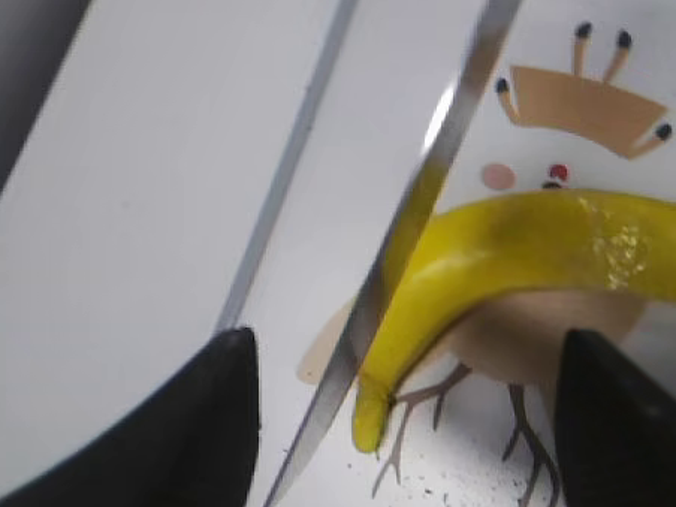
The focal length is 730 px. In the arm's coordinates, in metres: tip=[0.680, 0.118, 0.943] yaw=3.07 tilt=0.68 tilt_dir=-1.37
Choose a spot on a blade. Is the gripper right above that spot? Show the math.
Blade: at (464, 123)
Going straight down, the gripper lands at: (493, 403)
Offset right in the picture: about -0.008 m
Offset up in the picture: about 0.106 m
Picture right, in the arm's axes = (cos(yaw), sin(yaw)) = (cos(3.07), sin(3.07)) = (-0.997, 0.072)
Picture up, in the arm's axes = (-sin(yaw), cos(yaw)) = (-0.072, -0.997)
Move = offset right * picture right + offset up * picture up = -0.008 * (-0.997, 0.072) + 0.106 * (-0.072, -0.997) = (0.000, -0.106) m
Goal = tip + move = (0.680, 0.118) + (0.000, -0.106) = (0.680, 0.012) m
Length of the move = sqrt(0.000^2 + (-0.106)^2) = 0.106 m
Lined up (within 0.02 m)? 0.106 >= 0.02, so no
